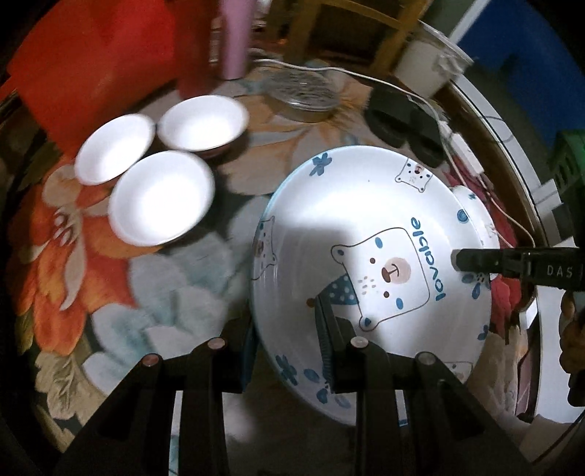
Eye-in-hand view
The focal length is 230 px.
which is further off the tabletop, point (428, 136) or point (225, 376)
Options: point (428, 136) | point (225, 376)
point (225, 376)
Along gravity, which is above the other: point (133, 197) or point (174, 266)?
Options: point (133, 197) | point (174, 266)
point (133, 197)
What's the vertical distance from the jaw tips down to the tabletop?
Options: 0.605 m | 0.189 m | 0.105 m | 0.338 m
0.105 m
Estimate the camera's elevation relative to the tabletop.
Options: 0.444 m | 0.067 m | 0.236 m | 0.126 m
0.236 m
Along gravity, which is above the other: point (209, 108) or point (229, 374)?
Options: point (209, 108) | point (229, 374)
point (229, 374)
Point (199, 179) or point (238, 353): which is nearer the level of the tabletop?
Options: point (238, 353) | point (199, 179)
point (199, 179)
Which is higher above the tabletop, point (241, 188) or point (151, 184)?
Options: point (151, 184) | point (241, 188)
point (151, 184)
